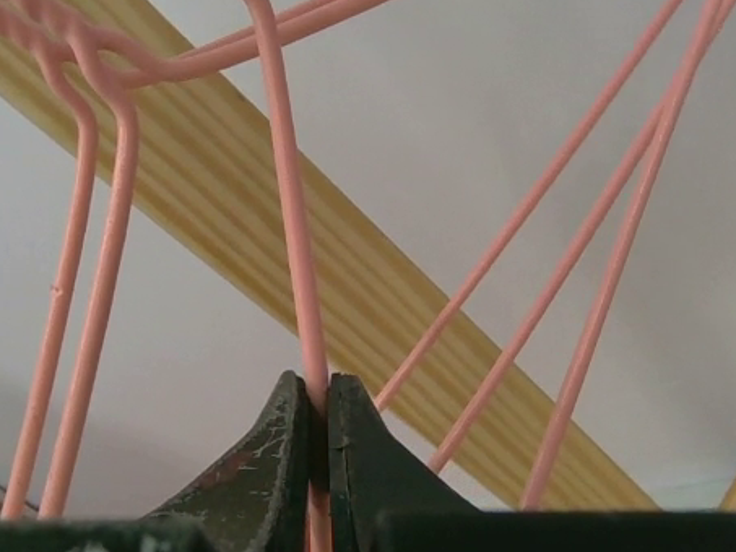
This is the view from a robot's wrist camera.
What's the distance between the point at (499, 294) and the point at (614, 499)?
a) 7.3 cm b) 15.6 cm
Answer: b
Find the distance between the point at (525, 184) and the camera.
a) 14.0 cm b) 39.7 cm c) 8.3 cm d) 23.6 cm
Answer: b
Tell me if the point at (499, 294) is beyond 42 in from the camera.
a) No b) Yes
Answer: a
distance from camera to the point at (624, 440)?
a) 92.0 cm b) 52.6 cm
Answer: b
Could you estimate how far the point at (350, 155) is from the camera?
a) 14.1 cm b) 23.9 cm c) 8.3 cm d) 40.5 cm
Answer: d
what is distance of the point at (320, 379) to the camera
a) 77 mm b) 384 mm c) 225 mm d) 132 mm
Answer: d
